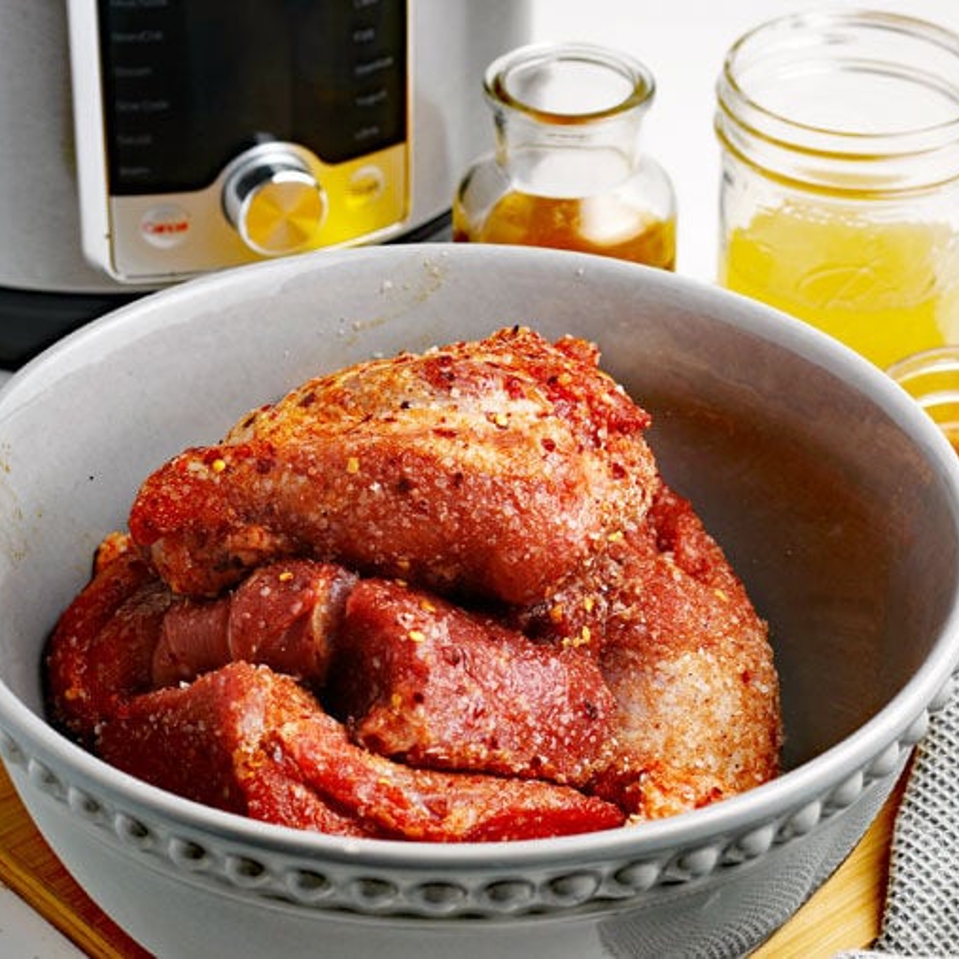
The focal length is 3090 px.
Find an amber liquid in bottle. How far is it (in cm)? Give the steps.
Position in the image: (575, 227)
Edges: (453, 216), (676, 239)
Size in pixels = sqrt((676 - 453)**2 + (239 - 216)**2) = 224 px
Physical size ~ 7.7 cm
Distance from the camera = focal length * physical size / size in pixels = 3090 * 7.7 / 224 = 106.2 cm
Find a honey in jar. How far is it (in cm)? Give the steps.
Position in the image: (570, 159)
Edges: (526, 48), (608, 256)
Size in pixels = sqrt((608 - 526)**2 + (256 - 48)**2) = 224 px
Physical size ~ 7.7 cm
Distance from the camera = focal length * physical size / size in pixels = 3090 * 7.7 / 224 = 106.2 cm
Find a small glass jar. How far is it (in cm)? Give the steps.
Position in the image: (855, 174)
Edges: (836, 12), (878, 364)
Size in pixels = sqrt((878 - 836)**2 + (364 - 12)**2) = 354 px
Physical size ~ 12.4 cm
Distance from the camera = focal length * physical size / size in pixels = 3090 * 12.4 / 354 = 108.2 cm
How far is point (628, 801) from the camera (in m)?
0.81
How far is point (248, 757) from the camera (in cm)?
78.3
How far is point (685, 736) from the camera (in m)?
0.83
